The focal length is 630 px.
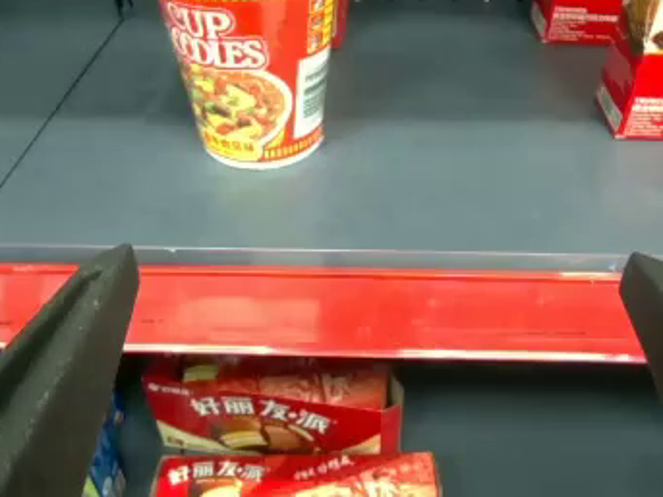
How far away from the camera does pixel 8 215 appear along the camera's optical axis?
314mm

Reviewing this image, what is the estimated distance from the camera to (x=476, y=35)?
470 mm

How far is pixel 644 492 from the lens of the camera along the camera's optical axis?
631mm

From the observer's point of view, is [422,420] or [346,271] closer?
[346,271]

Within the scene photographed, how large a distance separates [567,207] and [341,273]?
0.117 m

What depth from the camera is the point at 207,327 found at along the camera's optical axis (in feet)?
0.934

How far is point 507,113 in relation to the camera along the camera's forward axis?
0.379 meters

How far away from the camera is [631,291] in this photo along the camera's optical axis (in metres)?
0.121

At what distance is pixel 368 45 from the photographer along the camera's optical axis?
1.503 feet

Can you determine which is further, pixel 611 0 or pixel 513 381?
pixel 513 381

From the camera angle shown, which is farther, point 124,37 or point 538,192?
point 124,37

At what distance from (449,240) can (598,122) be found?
14.7cm

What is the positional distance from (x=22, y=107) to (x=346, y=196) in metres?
0.227

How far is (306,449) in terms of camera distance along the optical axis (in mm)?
622

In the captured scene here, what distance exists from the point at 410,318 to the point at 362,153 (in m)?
0.110

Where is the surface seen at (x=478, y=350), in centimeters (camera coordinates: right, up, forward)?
(6.6, -4.6, 27.9)

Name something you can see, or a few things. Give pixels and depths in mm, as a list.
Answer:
- noodle cup (248,41): 291 mm

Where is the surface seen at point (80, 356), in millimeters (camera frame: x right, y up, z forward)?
(-38, -17, 96)
